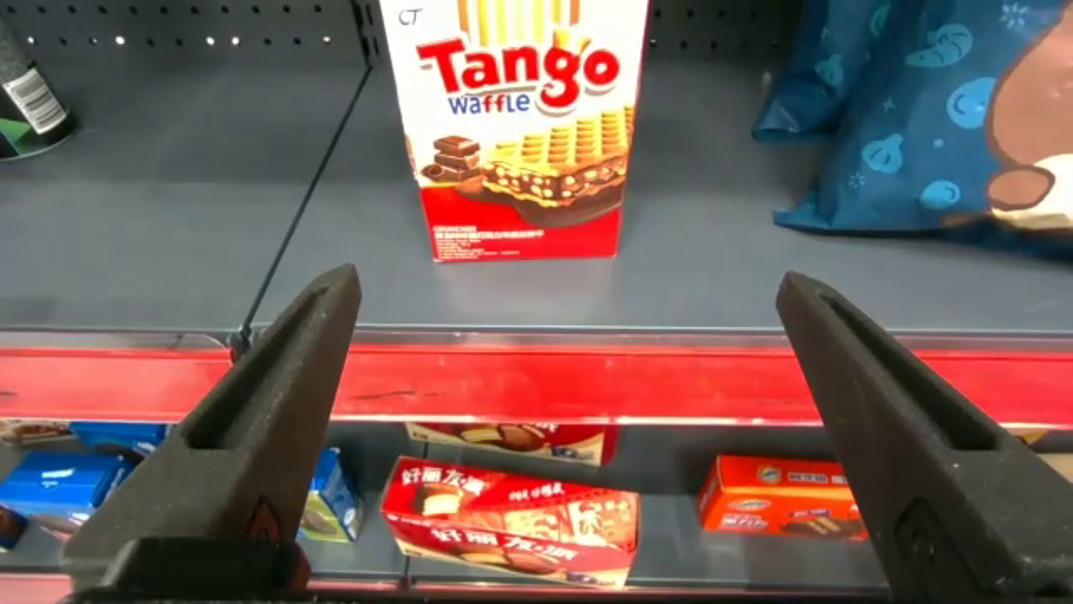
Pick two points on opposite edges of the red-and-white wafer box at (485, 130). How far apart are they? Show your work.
Actual span ≈ 9.4 cm
Opposite edges: (404, 130), (632, 130)
Span in the image = 632 - 404 = 228 px
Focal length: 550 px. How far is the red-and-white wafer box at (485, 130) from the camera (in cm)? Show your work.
Distance from the camera = focal length * actual span / span in the image = 550 * 9.4 / 228 = 22.7 cm
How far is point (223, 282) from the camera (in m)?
0.28
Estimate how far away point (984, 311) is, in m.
0.25
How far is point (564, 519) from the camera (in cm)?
48.2
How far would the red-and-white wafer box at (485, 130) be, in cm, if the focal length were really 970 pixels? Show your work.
Distance from the camera = focal length * actual span / span in the image = 970 * 9.4 / 228 = 40.0 cm
